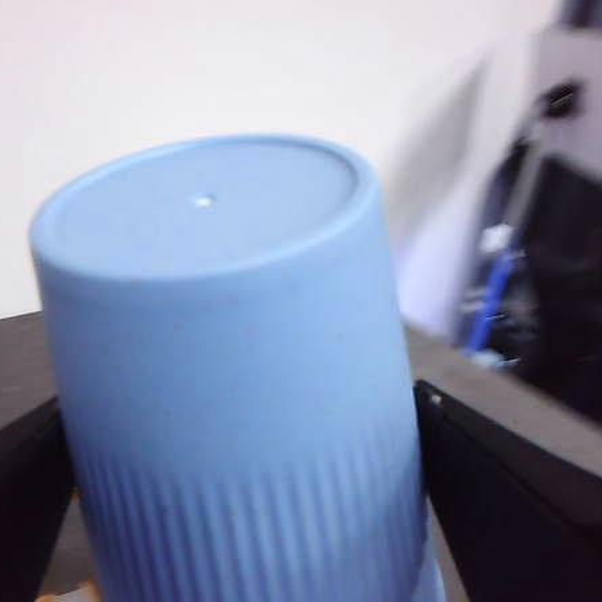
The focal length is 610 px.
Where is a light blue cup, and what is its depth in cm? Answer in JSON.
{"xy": [232, 387], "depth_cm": 8.4}
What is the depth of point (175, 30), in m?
0.712
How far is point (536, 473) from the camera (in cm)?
9.0
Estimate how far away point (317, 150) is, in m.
0.104
